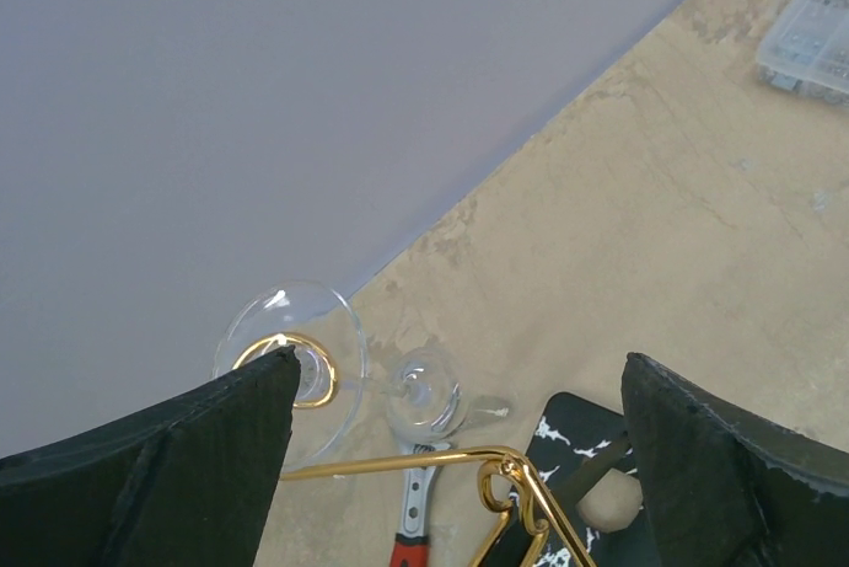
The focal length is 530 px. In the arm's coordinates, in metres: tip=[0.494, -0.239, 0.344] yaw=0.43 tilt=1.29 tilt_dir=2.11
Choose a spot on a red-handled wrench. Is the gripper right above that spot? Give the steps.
Red-handled wrench: at (417, 486)
Where the gripper would land: (611, 465)
Error right in the picture ≈ -0.166 m
Error up in the picture ≈ -0.014 m
Picture right, in the arm's axes = (cos(yaw), sin(yaw)) = (cos(0.43), sin(0.43)) = (0.909, 0.417)
Picture up, in the arm's axes = (-sin(yaw), cos(yaw)) = (-0.417, 0.909)
Move = error right * picture right + error up * picture up = -0.166 * (0.909, 0.417) + (-0.014) * (-0.417, 0.909) = (-0.145, -0.082) m
Goal = tip + move = (0.494, -0.239) + (-0.145, -0.082) = (0.349, -0.321) m
Distance to move = sqrt((-0.145)^2 + (-0.082)^2) = 0.167 m
Lined up (within 0.02 m)? 0.167 >= 0.02, so no
